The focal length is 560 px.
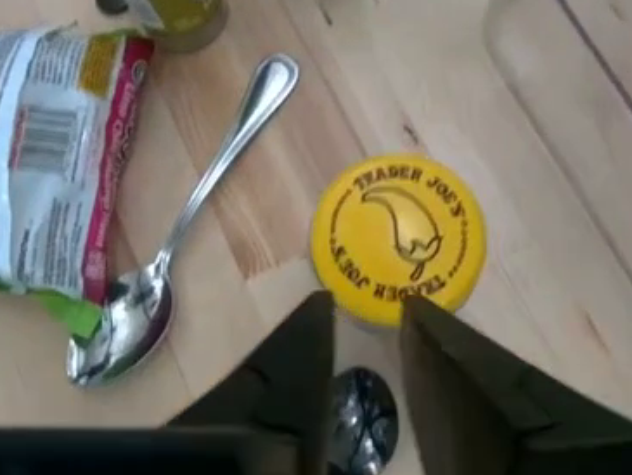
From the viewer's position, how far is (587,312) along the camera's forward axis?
247 mm

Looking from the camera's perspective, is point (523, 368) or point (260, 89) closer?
point (523, 368)

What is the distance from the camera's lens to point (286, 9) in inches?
11.41

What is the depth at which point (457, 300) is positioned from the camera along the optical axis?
0.513 ft

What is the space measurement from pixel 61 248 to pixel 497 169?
0.202 m

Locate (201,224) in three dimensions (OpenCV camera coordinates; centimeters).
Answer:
(-5.5, -0.6, 27.3)

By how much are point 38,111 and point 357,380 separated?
179mm

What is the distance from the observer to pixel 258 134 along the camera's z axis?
278 mm

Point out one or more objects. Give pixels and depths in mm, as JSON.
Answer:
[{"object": "spoon", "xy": [127, 326], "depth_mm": 247}, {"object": "yellow-lidded jar", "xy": [395, 236], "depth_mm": 158}]

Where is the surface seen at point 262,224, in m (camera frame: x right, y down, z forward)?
(-0.026, -0.006, 0.270)

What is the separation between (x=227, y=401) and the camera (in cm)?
6.5

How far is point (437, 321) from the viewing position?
89 mm

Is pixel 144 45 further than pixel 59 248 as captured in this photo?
Yes

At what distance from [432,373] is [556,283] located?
0.190 metres

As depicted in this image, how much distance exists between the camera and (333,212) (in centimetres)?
16.2

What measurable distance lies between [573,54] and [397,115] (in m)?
0.091

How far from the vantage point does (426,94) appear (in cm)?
27.3

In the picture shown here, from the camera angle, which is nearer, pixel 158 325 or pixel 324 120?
pixel 158 325
